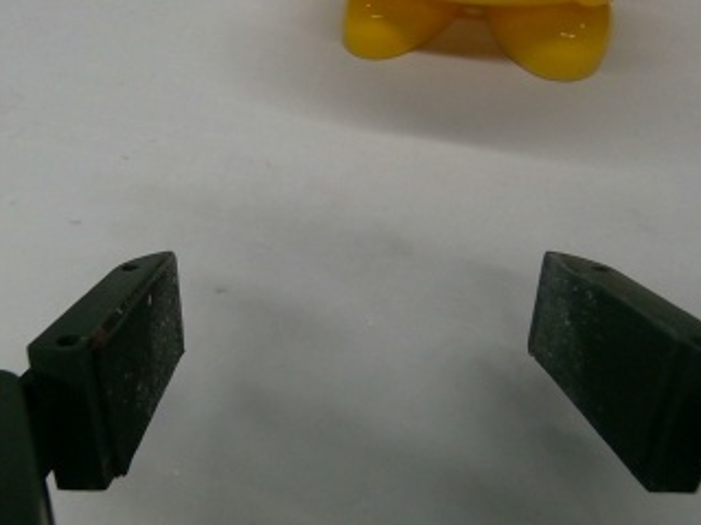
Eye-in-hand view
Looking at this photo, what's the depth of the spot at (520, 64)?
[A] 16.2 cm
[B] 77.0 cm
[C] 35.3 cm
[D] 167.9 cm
[A]
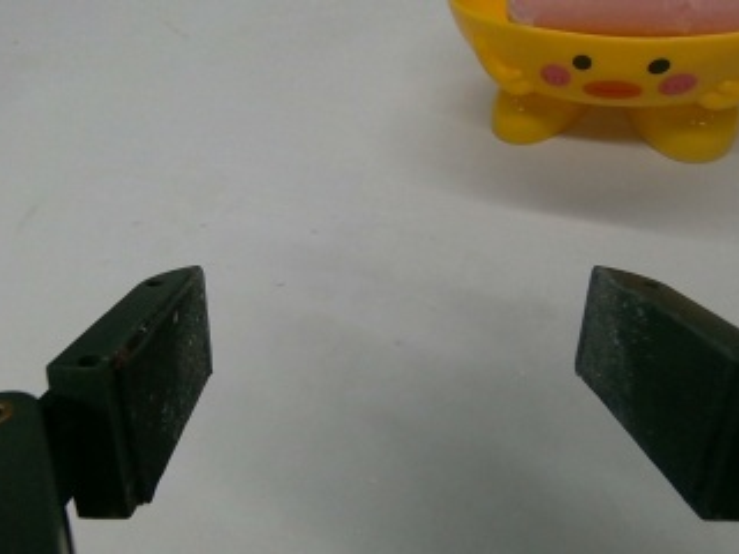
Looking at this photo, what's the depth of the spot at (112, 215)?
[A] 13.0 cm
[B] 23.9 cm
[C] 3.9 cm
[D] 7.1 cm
[B]
